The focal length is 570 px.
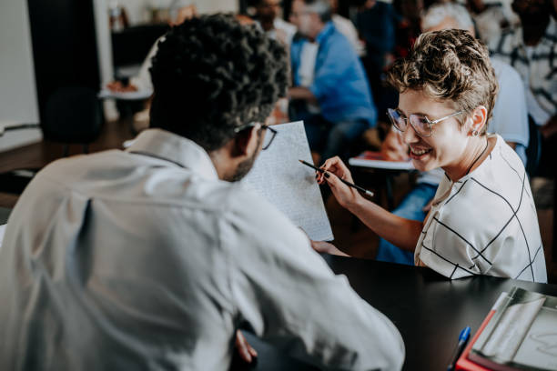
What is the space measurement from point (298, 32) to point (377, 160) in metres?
1.62

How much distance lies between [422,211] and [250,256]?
1.78 m

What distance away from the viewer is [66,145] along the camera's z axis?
12.8 feet

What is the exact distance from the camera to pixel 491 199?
1.33 meters

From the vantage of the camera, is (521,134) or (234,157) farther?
(521,134)

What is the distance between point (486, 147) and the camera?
1.46 meters

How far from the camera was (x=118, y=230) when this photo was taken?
2.45 ft

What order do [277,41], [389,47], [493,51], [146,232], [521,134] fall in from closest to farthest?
[146,232] → [277,41] → [521,134] → [493,51] → [389,47]

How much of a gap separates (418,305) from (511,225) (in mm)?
318

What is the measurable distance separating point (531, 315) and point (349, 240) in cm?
260

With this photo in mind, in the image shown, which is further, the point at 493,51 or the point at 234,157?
the point at 493,51

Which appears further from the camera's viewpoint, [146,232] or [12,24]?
[12,24]

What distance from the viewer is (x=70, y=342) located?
0.76 metres

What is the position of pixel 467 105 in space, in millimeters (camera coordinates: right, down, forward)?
(461, -194, 1395)

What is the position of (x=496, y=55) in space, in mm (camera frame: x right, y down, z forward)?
(1281, -767, 3359)

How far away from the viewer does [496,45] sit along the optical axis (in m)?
3.39

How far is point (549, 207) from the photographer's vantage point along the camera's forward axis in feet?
13.5

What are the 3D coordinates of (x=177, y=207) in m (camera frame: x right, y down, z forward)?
(-0.13, 0.03, 0.73)

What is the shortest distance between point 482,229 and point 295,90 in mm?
2696

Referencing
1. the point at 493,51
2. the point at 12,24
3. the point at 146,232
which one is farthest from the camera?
the point at 12,24

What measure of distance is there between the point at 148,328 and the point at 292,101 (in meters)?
3.46

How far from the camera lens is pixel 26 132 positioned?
19.3 feet

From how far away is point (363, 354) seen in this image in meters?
0.83
